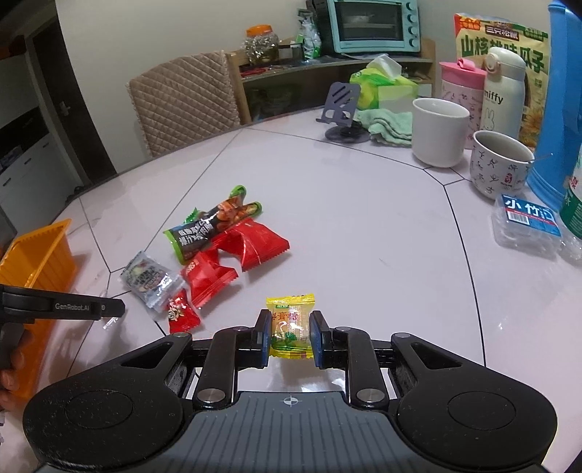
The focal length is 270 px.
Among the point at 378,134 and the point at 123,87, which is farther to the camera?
the point at 123,87

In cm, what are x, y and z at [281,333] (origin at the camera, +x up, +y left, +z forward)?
(-4.4, 0.5, 13.9)

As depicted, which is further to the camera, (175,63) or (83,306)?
(175,63)

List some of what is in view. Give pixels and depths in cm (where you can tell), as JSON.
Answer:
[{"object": "phone stand", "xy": [340, 113], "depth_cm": 39.7}, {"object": "white flask", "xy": [504, 91]}, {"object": "clear box", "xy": [527, 226]}, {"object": "yellow candy", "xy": [291, 326], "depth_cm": 14.2}, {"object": "chair", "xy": [186, 102], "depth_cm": 94.5}]

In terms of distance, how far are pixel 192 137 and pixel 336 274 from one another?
1.057 metres

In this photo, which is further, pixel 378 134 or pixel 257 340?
pixel 378 134

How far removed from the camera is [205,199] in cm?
36.7

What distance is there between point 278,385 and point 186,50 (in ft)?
4.494

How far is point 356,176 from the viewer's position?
34.9 cm

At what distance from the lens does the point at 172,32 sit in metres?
0.856

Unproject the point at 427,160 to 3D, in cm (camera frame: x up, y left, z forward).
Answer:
(12.9, -19.4, 33.5)

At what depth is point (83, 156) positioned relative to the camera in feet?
7.569

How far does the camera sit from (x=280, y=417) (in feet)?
0.165

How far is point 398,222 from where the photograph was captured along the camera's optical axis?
0.276m

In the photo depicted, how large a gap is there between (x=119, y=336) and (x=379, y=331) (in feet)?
0.811

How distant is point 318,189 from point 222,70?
0.916 metres

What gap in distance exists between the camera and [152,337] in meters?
0.224

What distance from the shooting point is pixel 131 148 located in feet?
3.955
